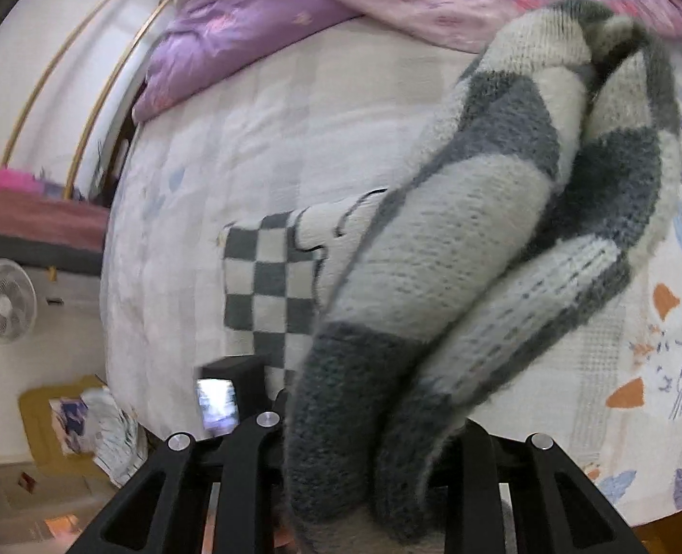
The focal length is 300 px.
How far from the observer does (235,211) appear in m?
0.500

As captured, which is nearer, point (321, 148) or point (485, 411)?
point (485, 411)

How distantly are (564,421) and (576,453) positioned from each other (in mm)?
54

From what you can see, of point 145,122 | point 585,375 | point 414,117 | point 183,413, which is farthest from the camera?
point 145,122

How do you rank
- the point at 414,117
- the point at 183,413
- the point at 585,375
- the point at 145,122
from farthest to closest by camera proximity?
the point at 145,122 → the point at 183,413 → the point at 414,117 → the point at 585,375

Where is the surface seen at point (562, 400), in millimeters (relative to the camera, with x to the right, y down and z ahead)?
(261, 144, 258)

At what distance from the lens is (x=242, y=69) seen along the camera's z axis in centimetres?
52.5

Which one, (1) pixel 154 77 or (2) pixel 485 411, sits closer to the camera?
(2) pixel 485 411

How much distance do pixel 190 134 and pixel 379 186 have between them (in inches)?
21.42

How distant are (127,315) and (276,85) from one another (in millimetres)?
676

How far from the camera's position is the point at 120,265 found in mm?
697

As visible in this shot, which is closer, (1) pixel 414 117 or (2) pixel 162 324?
(1) pixel 414 117

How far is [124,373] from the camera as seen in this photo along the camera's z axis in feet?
2.148

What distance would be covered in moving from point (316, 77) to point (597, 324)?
593mm

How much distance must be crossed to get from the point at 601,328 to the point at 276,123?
0.600 meters

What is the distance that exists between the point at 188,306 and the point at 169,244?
0.164 metres

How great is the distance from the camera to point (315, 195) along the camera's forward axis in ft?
1.402

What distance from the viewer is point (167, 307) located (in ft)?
1.861

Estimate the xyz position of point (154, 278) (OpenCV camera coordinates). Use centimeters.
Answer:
(-43.6, -0.2, 60.1)

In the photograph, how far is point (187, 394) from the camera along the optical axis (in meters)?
0.524

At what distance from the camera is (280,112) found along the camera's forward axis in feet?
1.626

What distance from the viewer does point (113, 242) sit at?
2.417 ft

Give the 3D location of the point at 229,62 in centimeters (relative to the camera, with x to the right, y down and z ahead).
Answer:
(-25.5, -48.1, 50.5)
